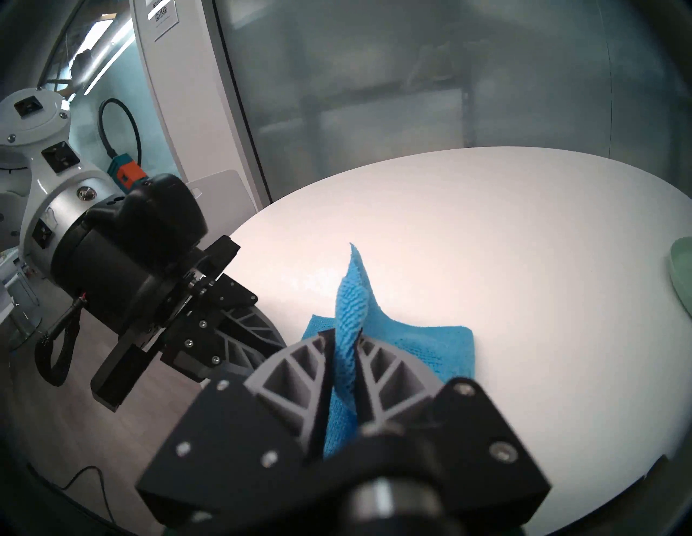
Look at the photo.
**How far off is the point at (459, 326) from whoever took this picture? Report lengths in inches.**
It's 7.7 in away.

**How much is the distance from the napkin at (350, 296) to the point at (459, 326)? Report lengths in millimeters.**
roughly 123 mm

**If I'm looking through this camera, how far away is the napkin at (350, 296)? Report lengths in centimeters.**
The napkin at (350, 296) sits about 11.6 cm away.

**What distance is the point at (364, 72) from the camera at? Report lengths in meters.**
Somewhere near 0.842 m.

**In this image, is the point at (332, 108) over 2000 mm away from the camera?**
no

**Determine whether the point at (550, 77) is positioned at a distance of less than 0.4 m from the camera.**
no

